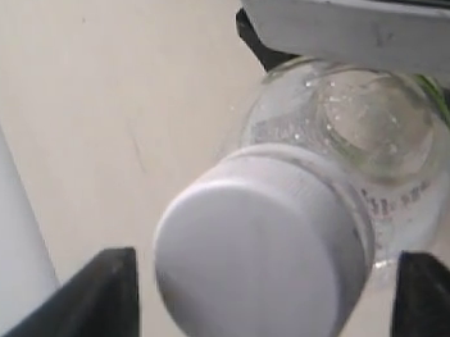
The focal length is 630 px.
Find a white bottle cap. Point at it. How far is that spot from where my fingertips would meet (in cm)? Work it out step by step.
Where the fingertips would meet: pixel (274, 297), depth ≈ 12.0 cm
White bottle cap: pixel (263, 250), depth ≈ 11.5 cm
Ahead = object depth − fingertip depth = 11.5 − 12.0 = -0.5 cm
Right of the fingertips ≈ -0.2 cm
Down from the fingertips ≈ -1.0 cm
Distance = √(ahead² + right² + down²) = √((-0.5)² + (-0.2)² + (-1.0)²) = 1.1 cm
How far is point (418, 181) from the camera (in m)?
0.17
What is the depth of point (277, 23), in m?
0.16
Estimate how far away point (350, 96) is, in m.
0.17
